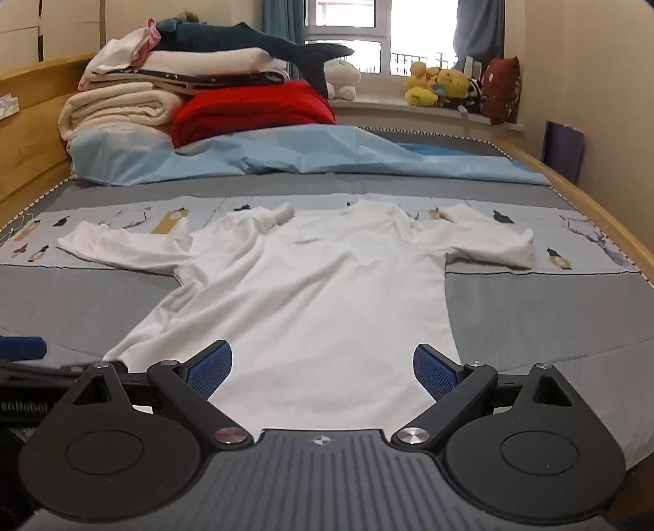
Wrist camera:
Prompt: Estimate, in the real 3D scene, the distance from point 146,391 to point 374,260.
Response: 44.1 centimetres

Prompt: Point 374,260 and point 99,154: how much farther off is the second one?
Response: 31.4 centimetres

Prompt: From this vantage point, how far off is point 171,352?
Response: 30.5 centimetres

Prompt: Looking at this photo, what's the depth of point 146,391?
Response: 7.7 centimetres

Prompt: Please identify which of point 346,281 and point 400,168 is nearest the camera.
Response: Point 346,281

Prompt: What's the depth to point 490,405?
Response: 7.7 centimetres

